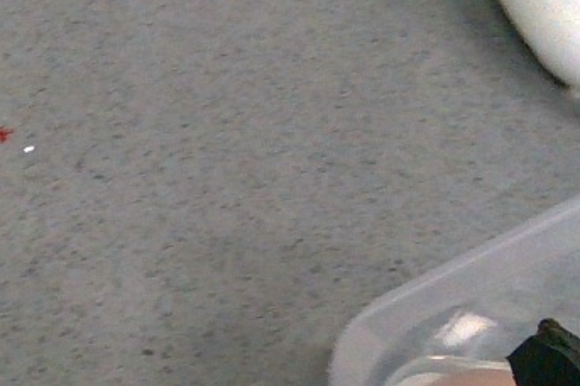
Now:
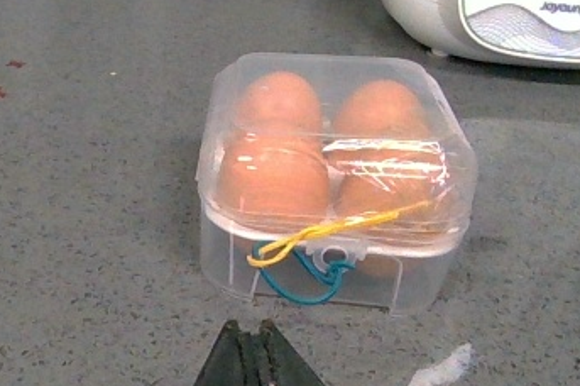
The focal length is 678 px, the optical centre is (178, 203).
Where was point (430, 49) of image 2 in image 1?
[565, 87]
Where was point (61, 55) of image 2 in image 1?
[62, 107]
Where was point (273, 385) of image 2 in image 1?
on the gripper
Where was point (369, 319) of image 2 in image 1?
out of view
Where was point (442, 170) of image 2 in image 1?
out of view
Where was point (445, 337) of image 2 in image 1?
out of view
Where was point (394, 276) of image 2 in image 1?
out of view
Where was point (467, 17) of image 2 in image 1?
out of view
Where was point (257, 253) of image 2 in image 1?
out of view
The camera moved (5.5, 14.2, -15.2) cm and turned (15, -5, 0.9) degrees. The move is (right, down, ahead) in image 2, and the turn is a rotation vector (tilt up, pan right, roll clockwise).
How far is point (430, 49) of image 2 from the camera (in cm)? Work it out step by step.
Match in image 1: (565, 87)
Lens distortion: small
Corrected for the turn = (565, 87) rotated by (-15, 5, -0.9) degrees = (642, 258)
Disparity in x = 642 − 430 = 212 px
Pixels from centre = 642 − 178 = 464 px
Depth = (focal length × move right − pixels from centre × move ahead) ÷ disparity = (678 × 5.5 − 464 × (-15.2)) ÷ 212 = (3729 − (-7052.8)) ÷ 212 = 10781.8 ÷ 212 = 50.9 cm
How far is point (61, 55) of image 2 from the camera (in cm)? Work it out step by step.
Match in image 1: (62, 107)
Lens distortion: small
Corrected for the turn = (62, 107) rotated by (-15, 5, -0.9) degrees = (123, 287)
Disparity in y = 287 − 55 = 232 px
Pixels from centre = 287 − 203 = 84 px
Depth = (focal length × move down − pixels from centre × move ahead) ÷ disparity = (678 × 14.2 − 84 × (-15.2)) ÷ 232 = (9627.6 − (-1276.8)) ÷ 232 = 10904.4 ÷ 232 = 47.0 cm
